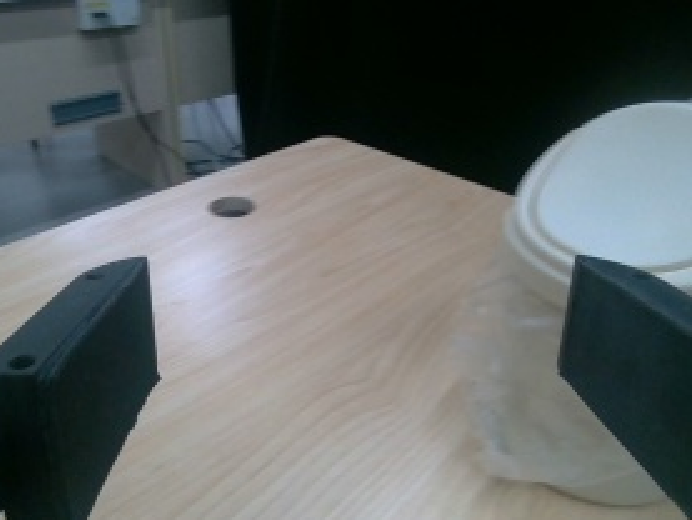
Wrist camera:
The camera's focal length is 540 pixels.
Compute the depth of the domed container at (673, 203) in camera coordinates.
0.249 m

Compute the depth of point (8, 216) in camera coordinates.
1.681 m

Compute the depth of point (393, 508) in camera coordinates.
0.300 m

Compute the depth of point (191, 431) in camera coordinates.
0.329 m

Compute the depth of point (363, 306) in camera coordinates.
0.450 m

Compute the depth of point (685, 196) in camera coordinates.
0.249 m

